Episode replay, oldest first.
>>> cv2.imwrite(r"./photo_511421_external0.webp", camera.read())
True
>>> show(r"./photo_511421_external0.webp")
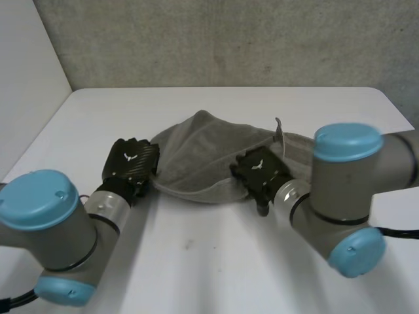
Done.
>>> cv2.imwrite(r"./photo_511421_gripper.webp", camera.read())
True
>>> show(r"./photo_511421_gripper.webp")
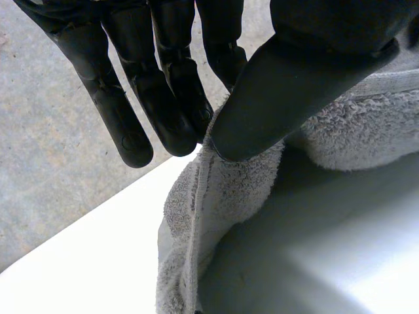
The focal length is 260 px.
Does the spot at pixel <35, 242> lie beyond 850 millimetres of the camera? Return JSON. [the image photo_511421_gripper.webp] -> {"answer": false}
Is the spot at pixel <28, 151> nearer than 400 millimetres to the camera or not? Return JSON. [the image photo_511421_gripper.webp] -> {"answer": false}
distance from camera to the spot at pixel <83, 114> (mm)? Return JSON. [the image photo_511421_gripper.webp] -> {"answer_mm": 603}
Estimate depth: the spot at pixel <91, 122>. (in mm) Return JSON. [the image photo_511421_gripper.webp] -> {"answer_mm": 612}
